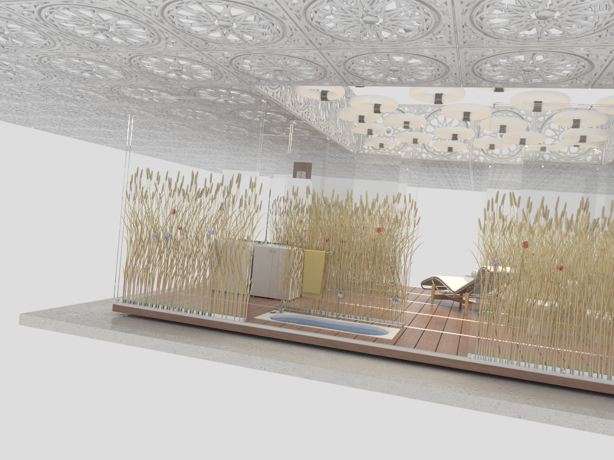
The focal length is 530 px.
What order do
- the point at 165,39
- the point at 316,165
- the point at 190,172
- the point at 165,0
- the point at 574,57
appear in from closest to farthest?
the point at 165,0 → the point at 574,57 → the point at 165,39 → the point at 190,172 → the point at 316,165

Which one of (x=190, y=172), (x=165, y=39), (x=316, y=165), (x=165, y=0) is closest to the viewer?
(x=165, y=0)

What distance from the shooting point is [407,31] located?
5733 mm

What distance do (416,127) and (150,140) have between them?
3.36m

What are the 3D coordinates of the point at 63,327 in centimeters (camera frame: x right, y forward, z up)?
(-280, 612, -112)

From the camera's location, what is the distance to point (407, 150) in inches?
270

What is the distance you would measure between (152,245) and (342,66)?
3179 millimetres

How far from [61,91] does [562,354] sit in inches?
289

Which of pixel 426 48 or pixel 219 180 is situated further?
pixel 219 180

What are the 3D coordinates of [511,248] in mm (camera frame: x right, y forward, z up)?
(2031, 5289, -182)

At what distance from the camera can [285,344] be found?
19.7 ft

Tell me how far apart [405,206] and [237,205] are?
218 cm

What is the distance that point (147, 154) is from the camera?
6.59 meters

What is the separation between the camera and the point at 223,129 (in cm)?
627

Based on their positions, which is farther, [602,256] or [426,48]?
[602,256]

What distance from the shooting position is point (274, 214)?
872cm

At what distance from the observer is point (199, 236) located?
250 inches

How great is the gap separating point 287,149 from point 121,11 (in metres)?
4.58

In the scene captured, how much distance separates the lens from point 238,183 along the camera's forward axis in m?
6.20

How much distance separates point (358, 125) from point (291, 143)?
963mm

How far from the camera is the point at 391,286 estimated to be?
6.90 m

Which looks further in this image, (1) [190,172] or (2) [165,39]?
(1) [190,172]

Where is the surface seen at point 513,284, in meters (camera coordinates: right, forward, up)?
(2.05, 5.28, -0.54)
